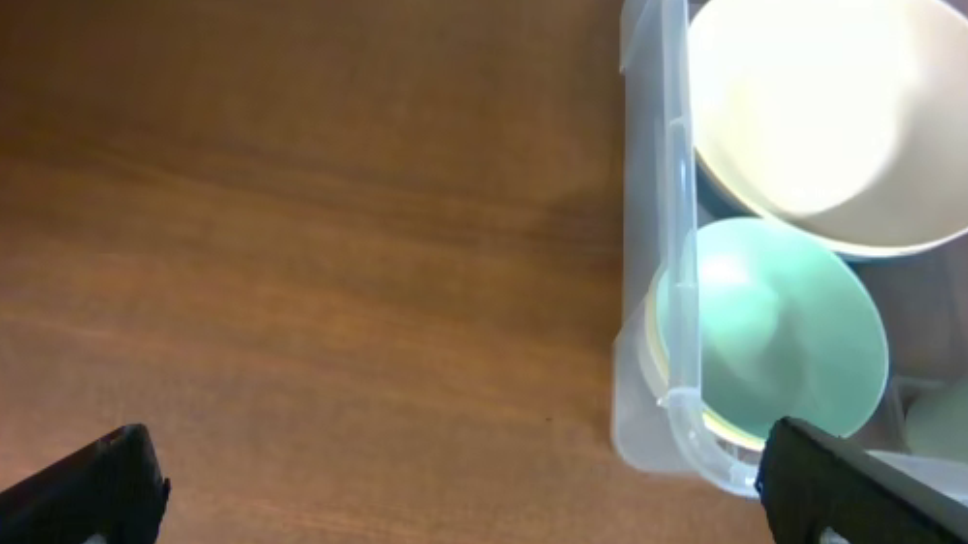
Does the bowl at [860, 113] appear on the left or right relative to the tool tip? right
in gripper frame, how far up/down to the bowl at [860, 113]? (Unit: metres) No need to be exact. 0.04 down
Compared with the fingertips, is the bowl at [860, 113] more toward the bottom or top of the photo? top
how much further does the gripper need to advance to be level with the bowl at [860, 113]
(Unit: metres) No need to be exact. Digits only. 0.35
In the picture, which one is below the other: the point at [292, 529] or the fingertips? the point at [292, 529]
